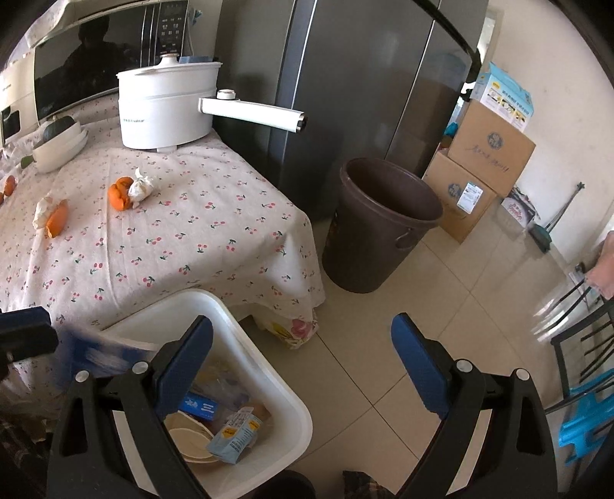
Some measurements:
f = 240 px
**Estimate how far from the lens pixel x=191, y=299 is.
Options: 24.9 centimetres | 13.4 centimetres**
24.9 centimetres

**Estimate how far from the lens pixel x=223, y=282 is.
Options: 134.9 centimetres | 292.5 centimetres | 62.2 centimetres | 28.7 centimetres**
28.7 centimetres

**Estimate how far from the lens pixel x=362, y=185 is.
Options: 34.9 centimetres | 58.6 centimetres**
58.6 centimetres

**Estimate how far from the lens pixel x=409, y=300 is.
Options: 21.4 centimetres | 37.2 centimetres | 64.7 centimetres**
64.7 centimetres

